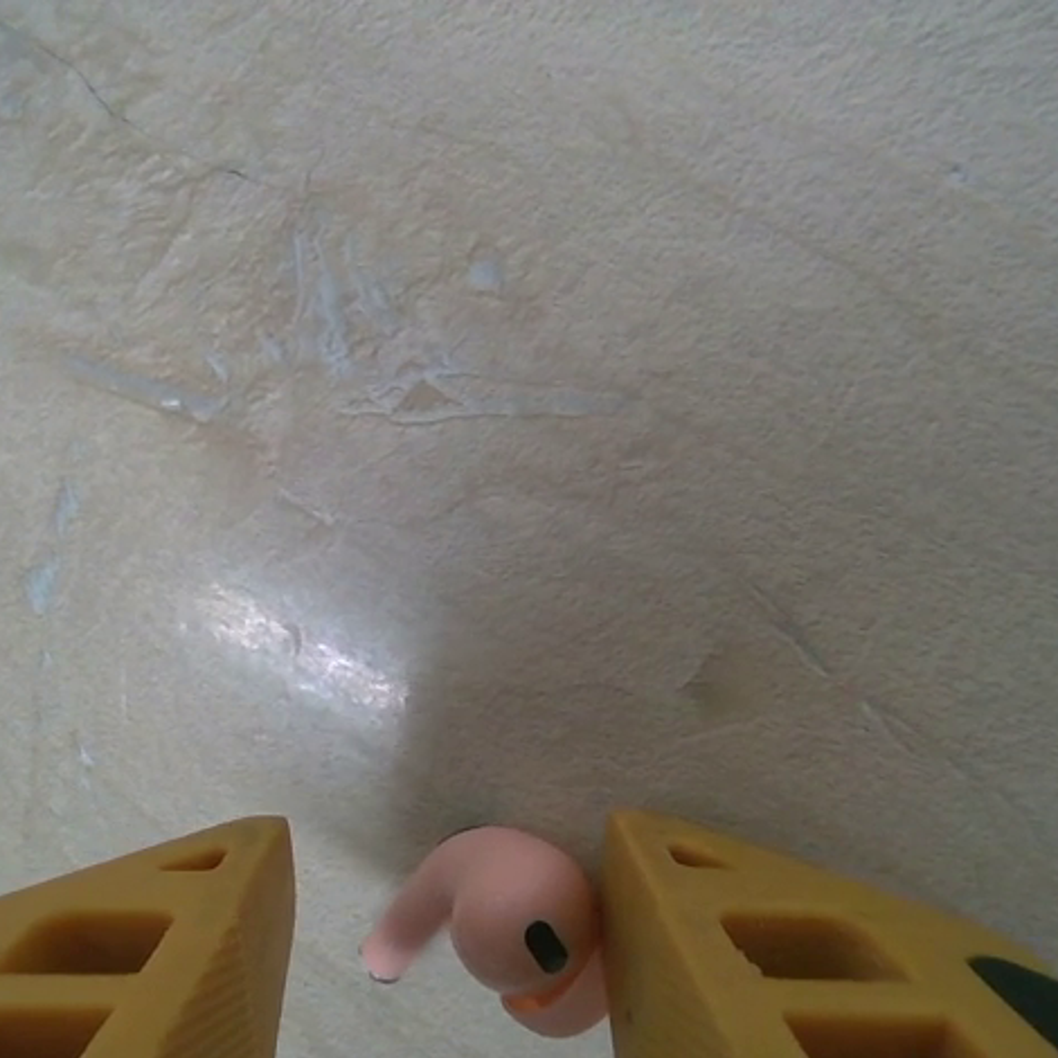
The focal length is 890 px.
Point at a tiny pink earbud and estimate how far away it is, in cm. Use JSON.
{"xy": [505, 924], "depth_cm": 8.7}
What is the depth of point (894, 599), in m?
0.08
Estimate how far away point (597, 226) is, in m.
0.09
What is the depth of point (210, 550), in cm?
11.0
